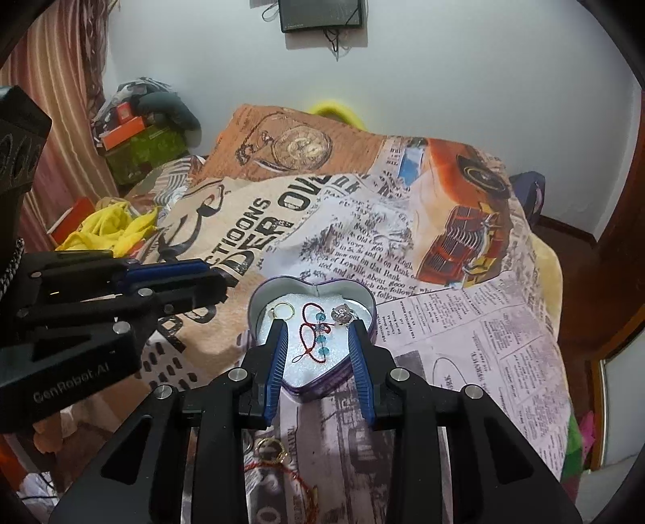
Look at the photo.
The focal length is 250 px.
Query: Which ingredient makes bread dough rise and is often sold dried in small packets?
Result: Yeast
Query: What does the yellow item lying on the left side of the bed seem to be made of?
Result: Soft fabric
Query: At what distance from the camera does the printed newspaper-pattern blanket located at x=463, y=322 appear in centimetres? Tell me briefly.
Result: Somewhere near 19.0 centimetres.
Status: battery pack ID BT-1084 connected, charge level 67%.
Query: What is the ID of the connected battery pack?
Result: BT-1084
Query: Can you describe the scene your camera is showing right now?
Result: My black gripper jaws, with blue pads, are reaching toward an open container holding a few small pieces of jewelry. It sits on bedding printed with newspaper-style text and pictures. Behind it are a pale wall, a striped curtain, a yellow cloth and a pile of assorted items.
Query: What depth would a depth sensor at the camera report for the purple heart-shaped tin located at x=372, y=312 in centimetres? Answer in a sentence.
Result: It's about 18.0 centimetres away.
